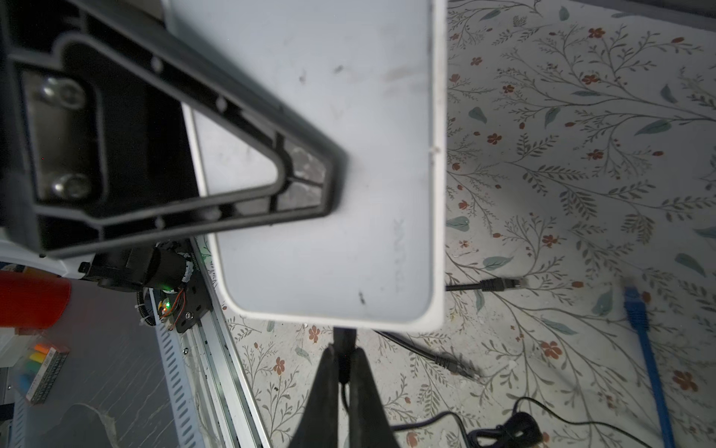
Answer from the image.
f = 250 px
**Question:** closest to cam between the small black plug seen at [343, 341] and the switch seen at [388, 164]? Tell me briefly.
**Answer:** The switch is in front.

**Question:** closest to cam between the spot at [516, 166] and the spot at [405, 428]? Tell me briefly.
**Answer:** The spot at [405, 428] is in front.

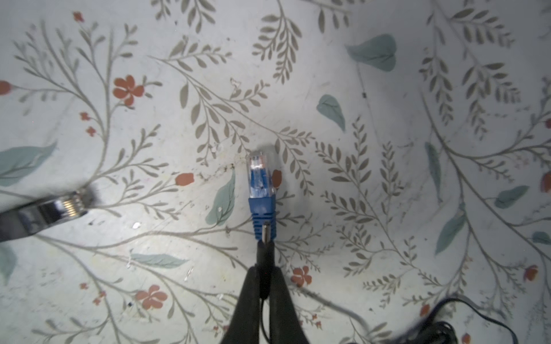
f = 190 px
**Question:** closest to cam between the metal connector seen at [59, 205] and the spot at [300, 297]? Tell me briefly.
**Answer:** The metal connector seen at [59, 205] is in front.

**Question:** closest to cam between the spot at [385, 162] and the plug seen at [260, 178]? Tell me briefly.
**Answer:** The plug seen at [260, 178] is in front.

